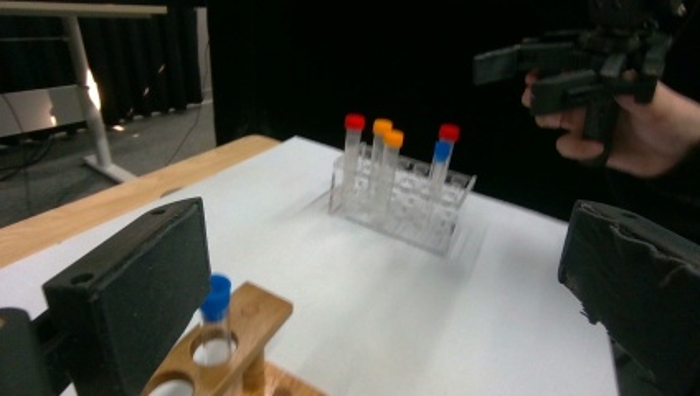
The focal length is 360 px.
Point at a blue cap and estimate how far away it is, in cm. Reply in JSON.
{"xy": [215, 306], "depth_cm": 16.4}
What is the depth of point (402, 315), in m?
0.325
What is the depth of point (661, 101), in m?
0.268
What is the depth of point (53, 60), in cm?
167.7
